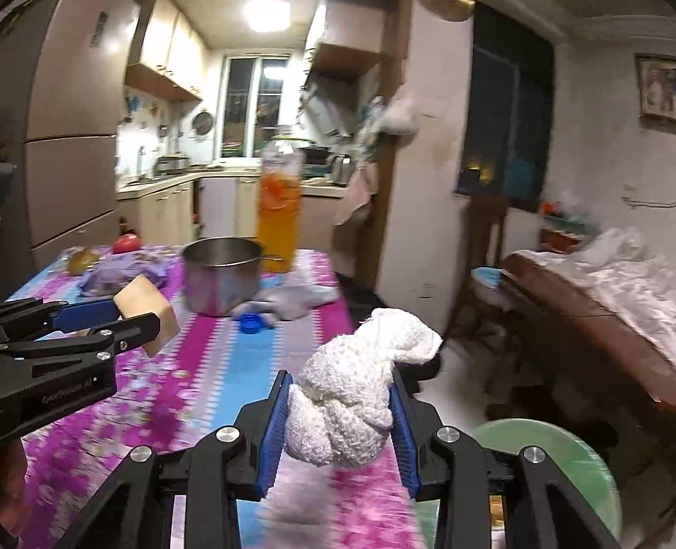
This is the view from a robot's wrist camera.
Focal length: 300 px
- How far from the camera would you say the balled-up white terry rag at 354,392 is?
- roughly 0.09m
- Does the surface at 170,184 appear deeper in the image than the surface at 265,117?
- no
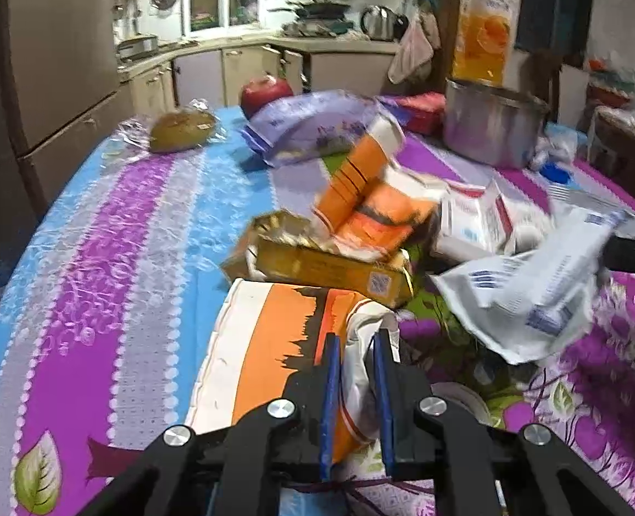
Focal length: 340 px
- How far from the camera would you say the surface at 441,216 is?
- roughly 0.20m
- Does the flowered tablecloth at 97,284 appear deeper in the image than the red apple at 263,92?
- no
